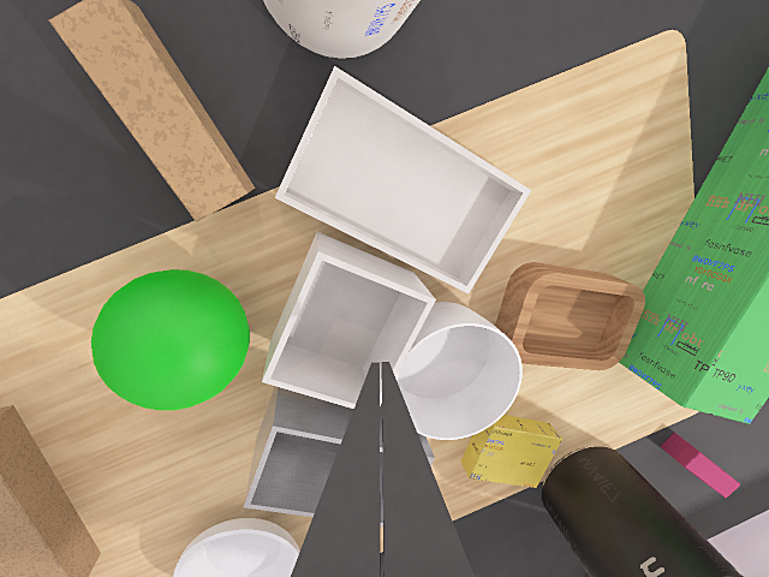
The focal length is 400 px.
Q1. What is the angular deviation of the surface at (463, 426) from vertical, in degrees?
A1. About 2°.

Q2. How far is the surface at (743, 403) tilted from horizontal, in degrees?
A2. About 0°.

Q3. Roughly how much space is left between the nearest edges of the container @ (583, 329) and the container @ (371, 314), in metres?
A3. About 0.062 m.

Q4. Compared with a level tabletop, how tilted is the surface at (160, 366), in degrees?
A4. About 9°.

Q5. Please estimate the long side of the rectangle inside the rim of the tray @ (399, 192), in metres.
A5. About 0.111 m.

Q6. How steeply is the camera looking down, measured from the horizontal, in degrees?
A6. About 68°.

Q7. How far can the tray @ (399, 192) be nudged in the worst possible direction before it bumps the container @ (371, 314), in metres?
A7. About 0.006 m.

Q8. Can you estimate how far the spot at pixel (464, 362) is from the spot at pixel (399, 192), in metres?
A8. About 0.118 m.

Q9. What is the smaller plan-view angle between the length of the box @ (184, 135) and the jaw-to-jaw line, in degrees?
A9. About 62°.

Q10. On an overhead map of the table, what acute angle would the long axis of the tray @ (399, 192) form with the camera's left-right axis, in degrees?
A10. About 29°.

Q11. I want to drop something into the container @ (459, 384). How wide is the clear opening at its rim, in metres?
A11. About 0.072 m.

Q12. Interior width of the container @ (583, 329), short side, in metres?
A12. About 0.045 m.

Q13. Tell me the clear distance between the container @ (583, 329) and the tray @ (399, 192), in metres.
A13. About 0.029 m.

